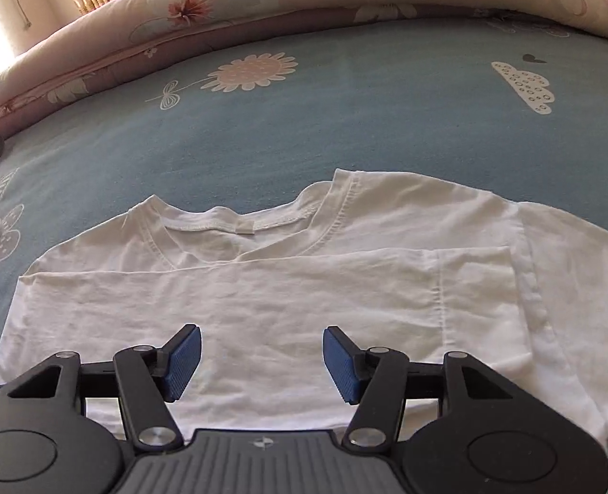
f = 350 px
Determine whether the shirt at pixel (x=275, y=306) or the rolled quilt at pixel (x=227, y=9) is closer to the camera.

the shirt

What's the range from the camera to the blue bed sheet at pixel (x=323, y=114)?

36.6 centimeters

Depth estimate for the spot at (x=156, y=75), please.

62.5 centimeters

Quick one: depth of the collar at pixel (x=237, y=229)?

27.5 centimeters

Give the depth of the spot at (x=497, y=240) relative to the camera.

21.9 centimeters

